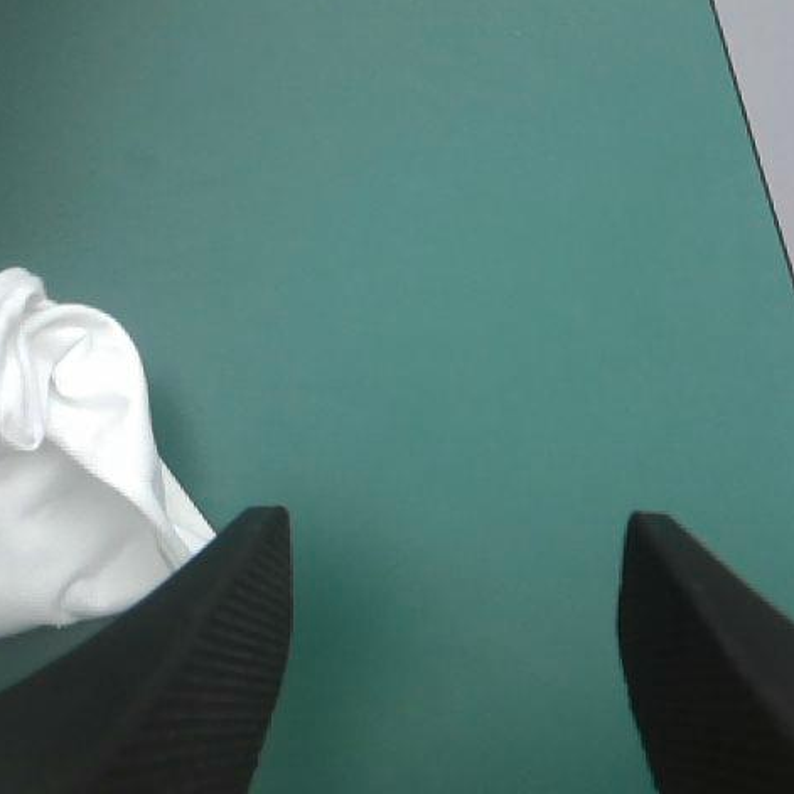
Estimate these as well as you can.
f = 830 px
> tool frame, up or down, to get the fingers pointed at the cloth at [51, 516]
It's down in the gripper's frame.
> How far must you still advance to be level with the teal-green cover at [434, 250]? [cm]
27 cm forward.
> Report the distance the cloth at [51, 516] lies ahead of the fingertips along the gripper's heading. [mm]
156 mm along the approach axis.
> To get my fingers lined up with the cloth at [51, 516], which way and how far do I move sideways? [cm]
Estimate: 14 cm to the left.
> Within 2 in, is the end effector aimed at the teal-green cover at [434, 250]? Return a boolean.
true
